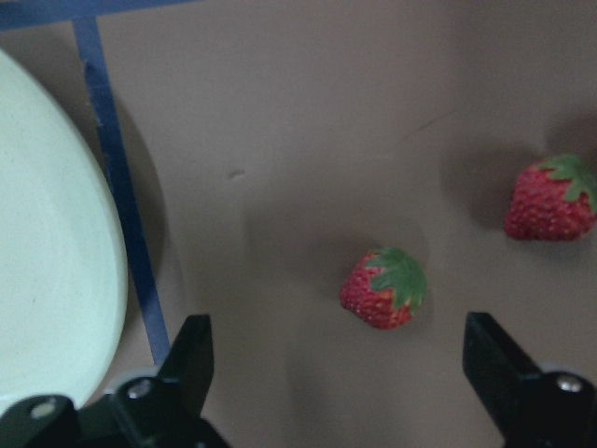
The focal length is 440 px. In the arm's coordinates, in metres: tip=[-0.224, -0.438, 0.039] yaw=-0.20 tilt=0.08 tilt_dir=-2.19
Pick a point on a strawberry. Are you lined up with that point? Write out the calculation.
Strawberry: pixel (382, 289)
Spot straight below the gripper: (336, 290)
Gap right in the picture ≈ 0.018 m
Gap up in the picture ≈ 0.009 m
Picture right, in the arm's axes = (cos(yaw), sin(yaw)) = (cos(-0.20), sin(-0.20)) = (0.980, -0.199)
Picture up, in the arm's axes = (-sin(yaw), cos(yaw)) = (0.199, 0.980)
Move = gap right × picture right + gap up × picture up = 0.018 × (0.980, -0.199) + 0.009 × (0.199, 0.980) = (0.019, 0.005) m
Goal = tip + move = (-0.224, -0.438) + (0.019, 0.005) = (-0.205, -0.433) m
Distance to move = √(0.019² + 0.005²) = 0.01965 m
Lined up (within 0.02 m)? 0.01965 < 0.02, so yes
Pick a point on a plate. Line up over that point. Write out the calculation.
Plate: pixel (62, 261)
Spot straight below the gripper: (336, 290)
Gap right in the picture ≈ -0.117 m
Gap up in the picture ≈ 0.016 m
Picture right, in the arm's axes = (cos(yaw), sin(yaw)) = (cos(-0.20), sin(-0.20)) = (0.980, -0.199)
Picture up, in the arm's axes = (-sin(yaw), cos(yaw)) = (0.199, 0.980)
Move = gap right × picture right + gap up × picture up = -0.117 × (0.980, -0.199) + 0.016 × (0.199, 0.980) = (-0.111, 0.039) m
Goal = tip + move = (-0.224, -0.438) + (-0.111, 0.039) = (-0.335, -0.399) m
Distance to move = √((-0.111)² + 0.039²) = 0.118 m
Lined up before the move (within 0.02 m)? 0.118 ≥ 0.02, so no
